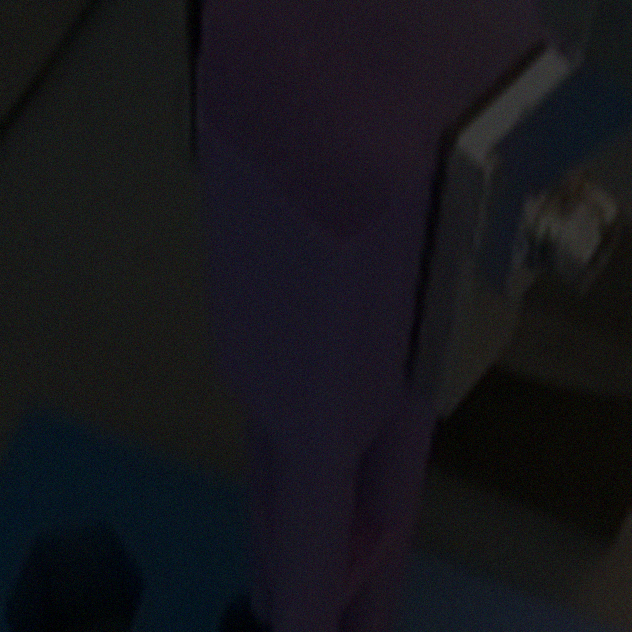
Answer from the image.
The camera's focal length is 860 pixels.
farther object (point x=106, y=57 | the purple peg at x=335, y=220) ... Point x=106, y=57.
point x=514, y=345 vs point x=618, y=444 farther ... Point x=514, y=345.
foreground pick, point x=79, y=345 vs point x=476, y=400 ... Point x=476, y=400.
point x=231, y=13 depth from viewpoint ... 15.1 centimeters.
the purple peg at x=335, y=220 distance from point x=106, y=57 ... 37.9 centimeters.
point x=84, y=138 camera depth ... 44.5 centimeters.
